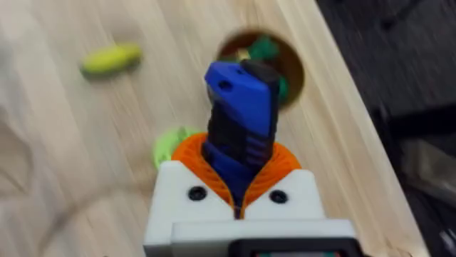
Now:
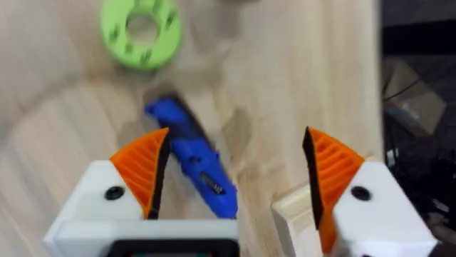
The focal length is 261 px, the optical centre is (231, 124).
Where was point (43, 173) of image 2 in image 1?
out of view
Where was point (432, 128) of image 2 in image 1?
out of view
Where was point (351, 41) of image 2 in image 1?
[354, 137]
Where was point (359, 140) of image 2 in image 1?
[391, 229]
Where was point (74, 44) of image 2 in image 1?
[132, 170]
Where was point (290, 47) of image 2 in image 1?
[301, 149]
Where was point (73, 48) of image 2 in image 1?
[132, 173]
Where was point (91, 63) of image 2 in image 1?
[144, 183]
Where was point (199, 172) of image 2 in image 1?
out of view
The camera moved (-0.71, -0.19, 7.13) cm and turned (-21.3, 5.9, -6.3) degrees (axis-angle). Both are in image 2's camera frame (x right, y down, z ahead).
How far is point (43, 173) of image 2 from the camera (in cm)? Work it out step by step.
Match in image 1: out of view, so can't triangulate
Depth by eye ≈ 31.2 cm
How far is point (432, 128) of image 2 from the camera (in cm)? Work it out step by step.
Match in image 1: out of view, so can't triangulate
Depth by eye ≈ 177.4 cm
